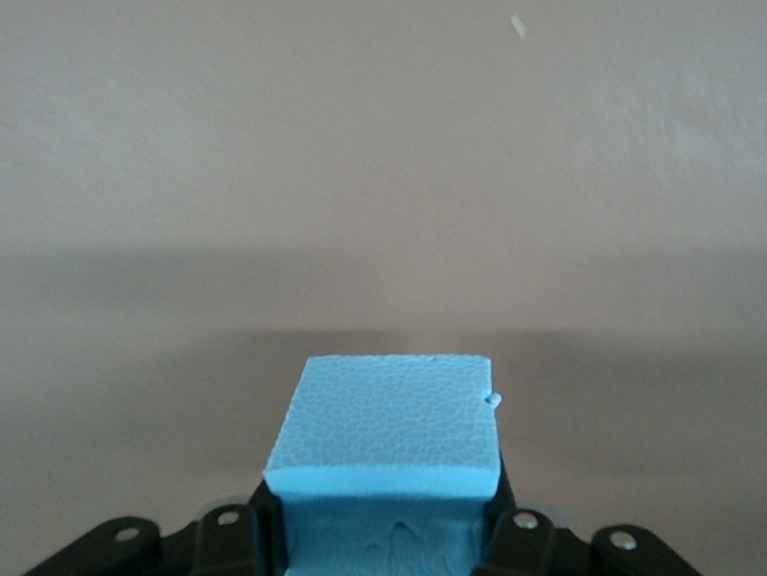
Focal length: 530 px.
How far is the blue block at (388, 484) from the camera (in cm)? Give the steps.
Real size ≈ 5.5 cm
Edges: (270, 486), (496, 484)
Size in the image = √((496 − 270)² + (486 − 484)²) = 226 px
Depth = focal length × real size ÷ size in the image = 530 × 5.5 ÷ 226 = 12.9 cm
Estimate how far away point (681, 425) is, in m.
0.274
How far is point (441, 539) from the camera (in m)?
0.131
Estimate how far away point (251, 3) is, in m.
0.246
